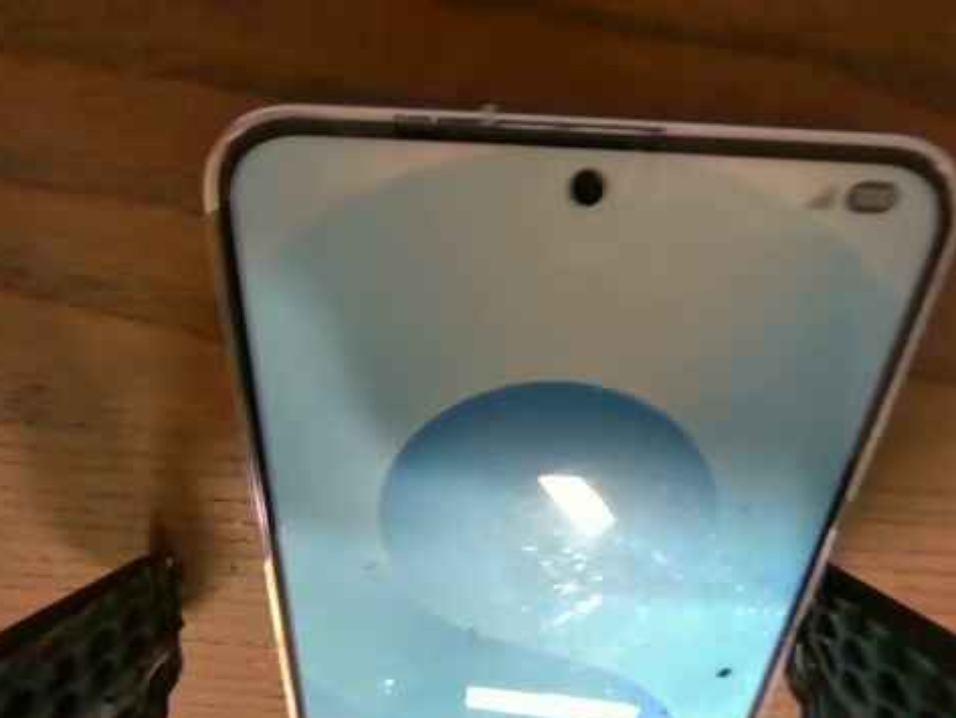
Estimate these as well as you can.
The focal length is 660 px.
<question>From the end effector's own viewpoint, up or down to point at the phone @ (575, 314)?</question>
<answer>Up, in the image.</answer>
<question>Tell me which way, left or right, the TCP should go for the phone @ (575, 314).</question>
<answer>From what I can see, right.</answer>
